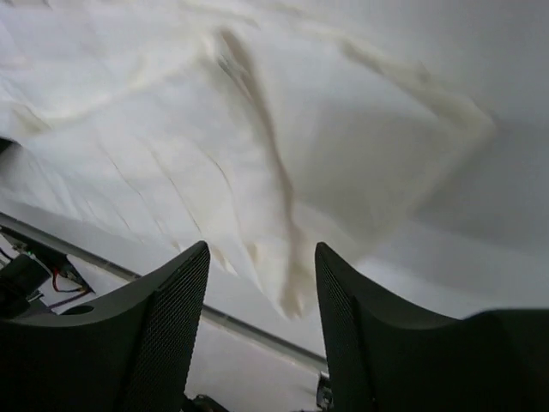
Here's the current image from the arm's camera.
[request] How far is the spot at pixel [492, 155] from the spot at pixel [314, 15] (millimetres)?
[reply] The distance is about 92 mm.
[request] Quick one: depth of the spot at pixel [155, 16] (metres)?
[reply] Around 0.163 m.
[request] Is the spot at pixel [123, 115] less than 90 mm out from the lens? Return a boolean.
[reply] False
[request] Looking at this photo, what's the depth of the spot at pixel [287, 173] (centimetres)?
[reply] 19.5 cm.
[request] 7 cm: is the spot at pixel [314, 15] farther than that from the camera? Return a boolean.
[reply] True
